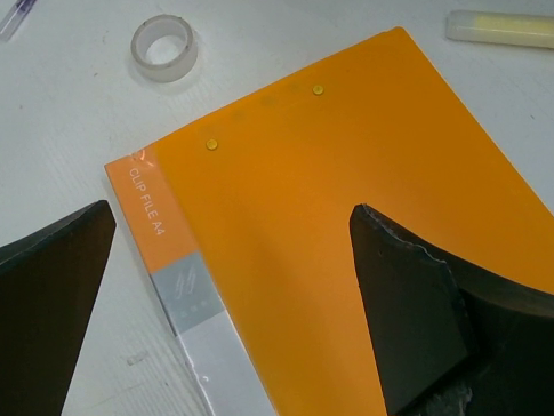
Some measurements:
The yellow highlighter at (547,32) is located 300 millimetres from the end effector's fingertips.
The horizontal offset in the image from the tool tip to the purple pen at (22,7) is 196 millimetres left.
Projected onto the approach axis, the distance from the fingertips to the purple pen at (22,7) comes to 273 millimetres.
In the photo, the tape roll at (161,26) is found to the left of the gripper.
Horizontally, the orange folder at (367,125) is offset from the gripper to the right.
Looking down the gripper's axis, the fingertips are behind the orange folder at (367,125) by 141 millimetres.
The axial distance from the jaws to the tape roll at (161,26) is 233 millimetres.
